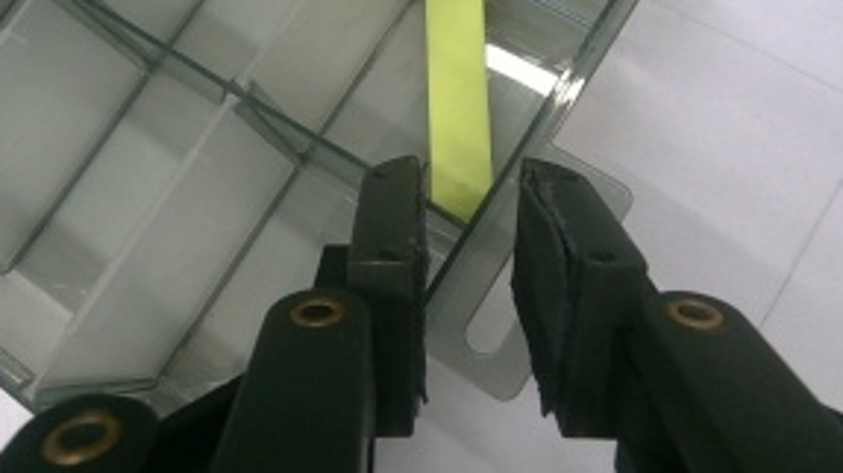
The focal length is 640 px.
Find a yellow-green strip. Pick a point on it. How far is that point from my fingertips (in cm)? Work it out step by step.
Where the fingertips would meet: pixel (469, 236), depth ≈ 11.2 cm
Yellow-green strip: pixel (456, 80), depth ≈ 14.0 cm
Ahead = object depth - fingertip depth = 14.0 - 11.2 = 2.8 cm
Right of the fingertips ≈ -0.1 cm
Down from the fingertips ≈ -3.2 cm
Straight-line distance = √(ahead² + right² + down²) = √(2.8² + (-0.1)² + (-3.2)²) = 4.3 cm
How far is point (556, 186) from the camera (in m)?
0.089
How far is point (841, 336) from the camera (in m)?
0.130
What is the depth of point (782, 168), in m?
0.139
